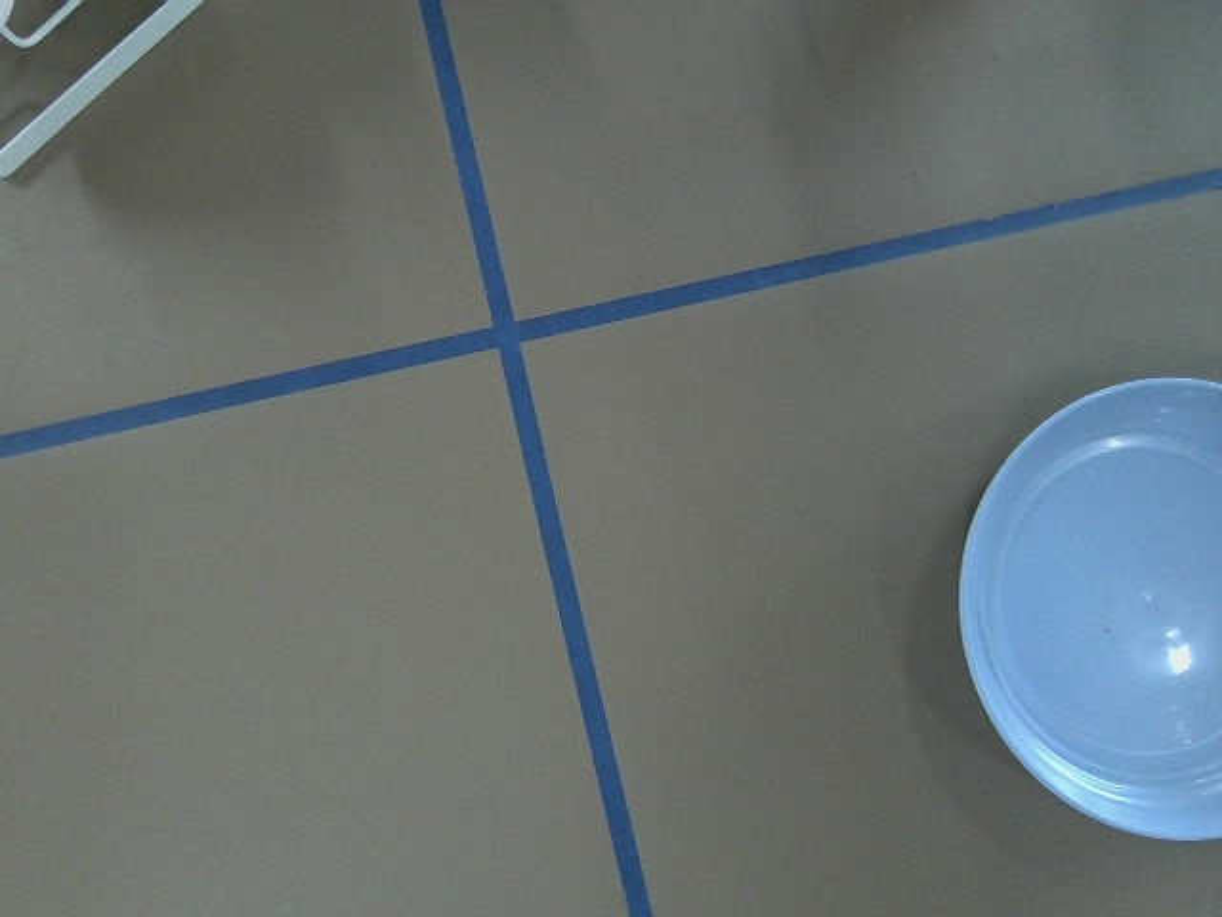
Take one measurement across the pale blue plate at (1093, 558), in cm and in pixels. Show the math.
True size ~ 18.1 cm
Edge pixels: (1091, 396), (1091, 814)
Size in pixels = 814 - 396 = 418 px
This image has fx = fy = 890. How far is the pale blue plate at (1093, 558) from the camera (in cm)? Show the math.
Distance = focal length * true size / size in pixels = 890 * 18.1 / 418 = 38.5 cm
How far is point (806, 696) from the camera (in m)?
0.398
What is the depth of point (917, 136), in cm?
41.9
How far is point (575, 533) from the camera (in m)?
0.397
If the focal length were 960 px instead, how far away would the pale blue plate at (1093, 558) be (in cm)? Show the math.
Distance = focal length * true size / size in pixels = 960 * 18.1 / 418 = 41.6 cm
